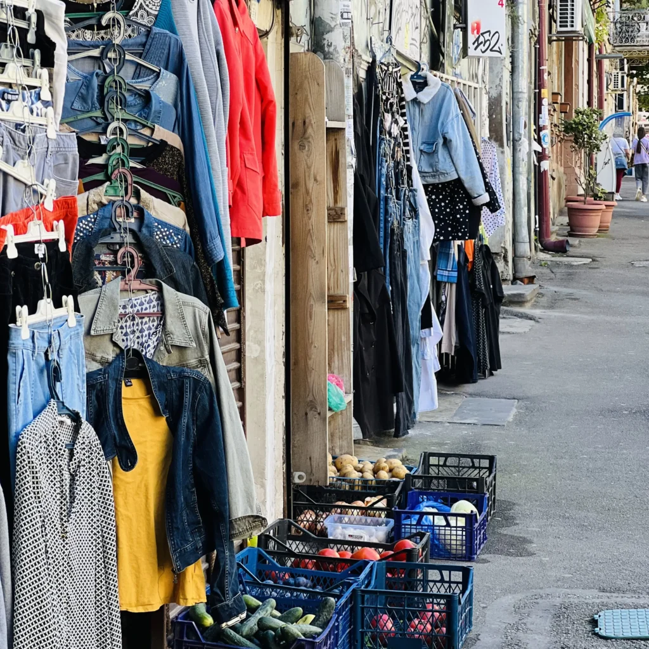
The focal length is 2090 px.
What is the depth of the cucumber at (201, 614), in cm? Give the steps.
Edges: (195, 604), (207, 628)
Real span ≈ 9.5 cm
Span in the image = √((207 − 195)² + (628 − 604)²) = 27 px
Depth = focal length × real span ÷ span in the image = 2090 × 9.5 ÷ 27 = 735.4 cm
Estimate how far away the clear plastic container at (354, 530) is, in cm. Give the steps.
Edges: (323, 523), (392, 528)
Real span ≈ 32.0 cm
Span in the image = √((392 − 323)² + (528 − 523)²) = 69 px
Depth = focal length × real span ÷ span in the image = 2090 × 32.0 ÷ 69 = 969.3 cm
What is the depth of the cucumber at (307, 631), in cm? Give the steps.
Edges: (293, 628), (323, 629)
Real span ≈ 10.0 cm
Span in the image = √((323 − 293)² + (629 − 628)²) = 30 px
Depth = focal length × real span ÷ span in the image = 2090 × 10.0 ÷ 30 = 696.7 cm
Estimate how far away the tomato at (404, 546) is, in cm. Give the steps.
Edges: (393, 547), (416, 547)
Real span ≈ 9.4 cm
Span in the image = 416 − 393 = 23 px
Depth = focal length × real span ÷ span in the image = 2090 × 9.4 ÷ 23 = 854.2 cm
